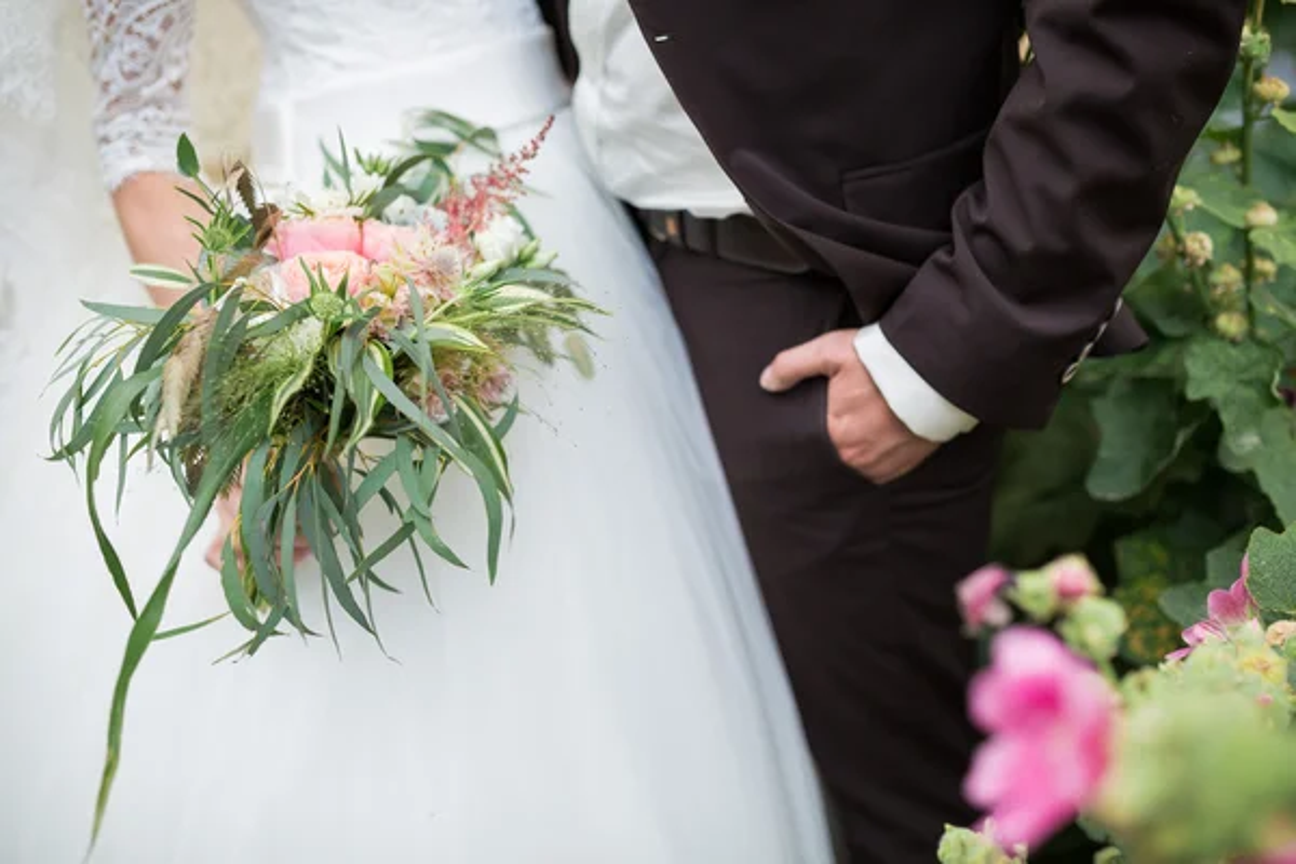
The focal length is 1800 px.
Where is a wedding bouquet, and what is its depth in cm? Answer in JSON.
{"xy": [318, 372], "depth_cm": 103.5}
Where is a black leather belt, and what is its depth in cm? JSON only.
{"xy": [722, 238], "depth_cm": 128.1}
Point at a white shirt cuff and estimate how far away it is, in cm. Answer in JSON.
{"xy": [910, 389], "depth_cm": 117.1}
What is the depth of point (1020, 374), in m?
1.145
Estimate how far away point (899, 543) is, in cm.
131.5
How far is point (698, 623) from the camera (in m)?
1.199
